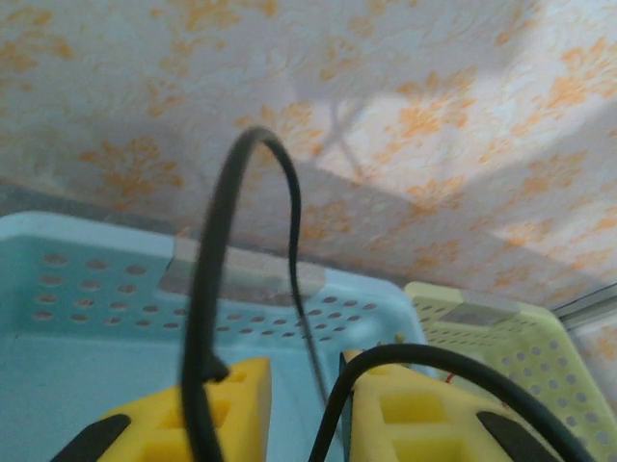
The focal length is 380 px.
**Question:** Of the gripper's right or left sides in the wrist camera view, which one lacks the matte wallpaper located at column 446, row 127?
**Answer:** left

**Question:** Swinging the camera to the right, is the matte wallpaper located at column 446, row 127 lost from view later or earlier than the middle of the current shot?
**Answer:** later

